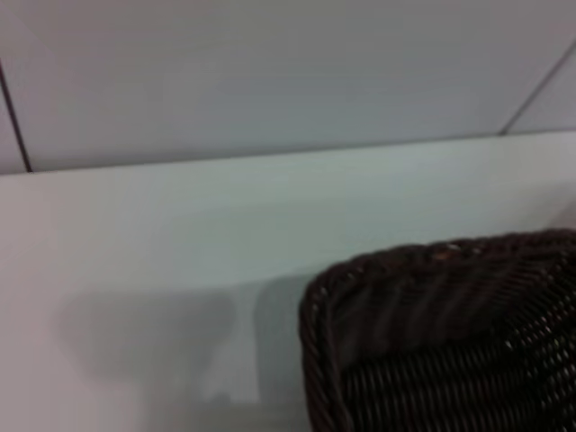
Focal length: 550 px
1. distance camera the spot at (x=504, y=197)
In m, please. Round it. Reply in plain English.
The spot at (x=504, y=197) lies at roughly 0.47 m from the camera.
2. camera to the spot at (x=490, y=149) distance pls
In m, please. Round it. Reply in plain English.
Measured from the camera, the spot at (x=490, y=149) is 0.50 m away.
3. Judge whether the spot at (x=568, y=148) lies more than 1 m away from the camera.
no
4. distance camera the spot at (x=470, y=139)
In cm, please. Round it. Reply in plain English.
The depth of the spot at (x=470, y=139) is 50 cm.
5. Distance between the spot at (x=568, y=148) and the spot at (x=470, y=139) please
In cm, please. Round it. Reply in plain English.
The 3D distance between the spot at (x=568, y=148) and the spot at (x=470, y=139) comes to 10 cm.
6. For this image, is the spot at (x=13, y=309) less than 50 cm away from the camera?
yes
